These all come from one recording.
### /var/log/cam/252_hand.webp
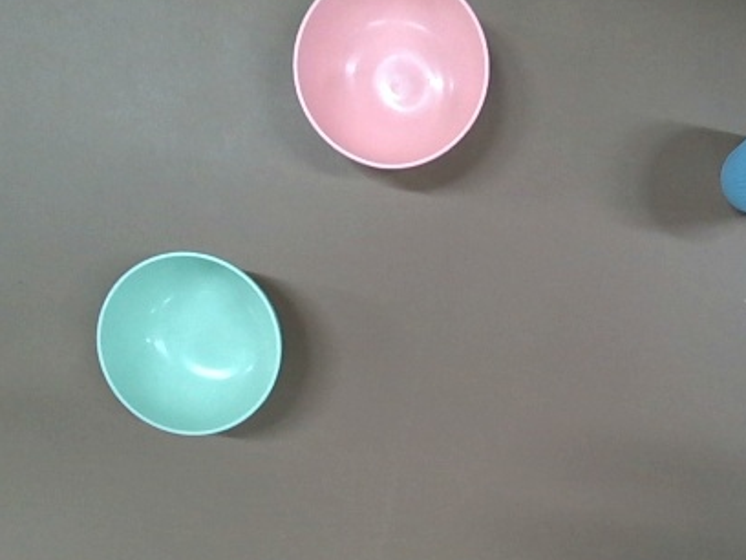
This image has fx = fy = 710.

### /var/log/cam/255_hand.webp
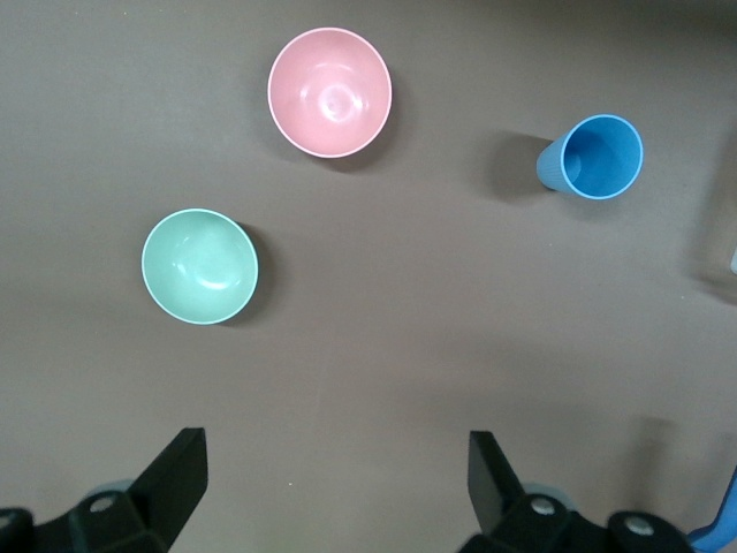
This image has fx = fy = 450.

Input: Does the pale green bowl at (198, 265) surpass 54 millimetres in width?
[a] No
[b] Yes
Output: b
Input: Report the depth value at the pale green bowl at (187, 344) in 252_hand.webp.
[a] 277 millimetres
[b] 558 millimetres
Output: b
